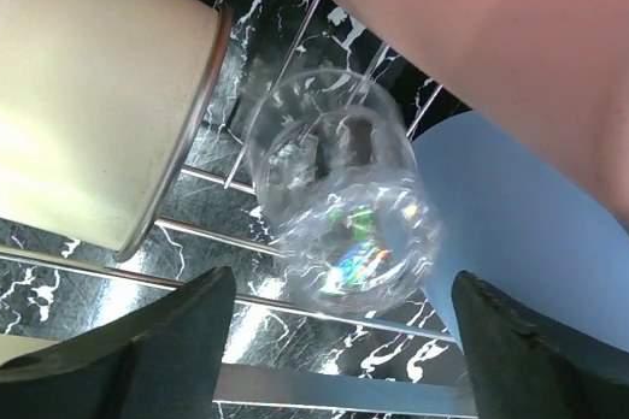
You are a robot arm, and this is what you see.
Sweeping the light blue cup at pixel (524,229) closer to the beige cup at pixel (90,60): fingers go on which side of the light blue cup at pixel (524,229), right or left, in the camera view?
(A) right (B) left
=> (A)
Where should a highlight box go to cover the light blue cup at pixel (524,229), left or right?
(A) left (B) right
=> (B)
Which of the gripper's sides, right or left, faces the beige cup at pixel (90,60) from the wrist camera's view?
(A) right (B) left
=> (B)
